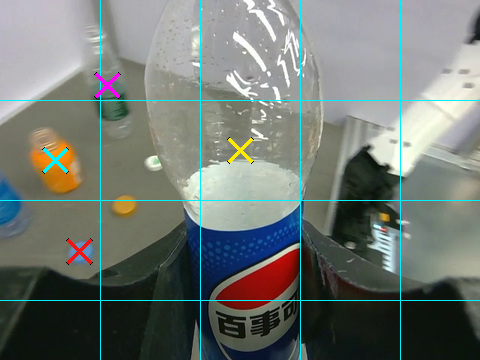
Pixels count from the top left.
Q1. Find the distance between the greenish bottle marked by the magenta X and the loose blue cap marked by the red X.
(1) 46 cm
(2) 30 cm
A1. 2

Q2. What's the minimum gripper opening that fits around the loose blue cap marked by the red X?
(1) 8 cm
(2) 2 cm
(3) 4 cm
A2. 3

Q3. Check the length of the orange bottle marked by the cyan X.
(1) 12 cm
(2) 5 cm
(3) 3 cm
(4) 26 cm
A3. 1

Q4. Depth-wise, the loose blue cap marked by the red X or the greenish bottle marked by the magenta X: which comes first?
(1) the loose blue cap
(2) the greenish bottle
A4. 1

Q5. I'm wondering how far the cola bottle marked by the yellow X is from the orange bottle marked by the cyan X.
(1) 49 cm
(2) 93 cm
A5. 1

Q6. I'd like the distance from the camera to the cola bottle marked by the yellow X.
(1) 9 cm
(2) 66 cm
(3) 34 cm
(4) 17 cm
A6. 1

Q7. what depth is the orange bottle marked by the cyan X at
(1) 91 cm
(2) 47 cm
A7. 2

